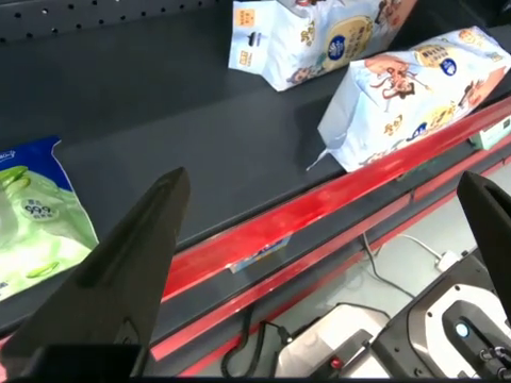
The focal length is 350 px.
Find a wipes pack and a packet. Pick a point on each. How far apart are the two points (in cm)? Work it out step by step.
Wipes pack: at (298, 37), depth ≈ 36.4 cm
Packet: at (410, 90), depth ≈ 33.6 cm
Gap in the image plane ≈ 12.5 cm
Depth gap = 36.4 − 33.6 = 2.8 cm
Distance = √(gap in the image plane² + depth gap²) = √(12.5² + 2.8²) = 12.8 cm
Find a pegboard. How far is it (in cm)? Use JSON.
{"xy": [3, 21], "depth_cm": 35.8}
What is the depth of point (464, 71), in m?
0.371
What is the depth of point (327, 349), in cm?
97.1
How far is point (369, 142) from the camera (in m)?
0.348
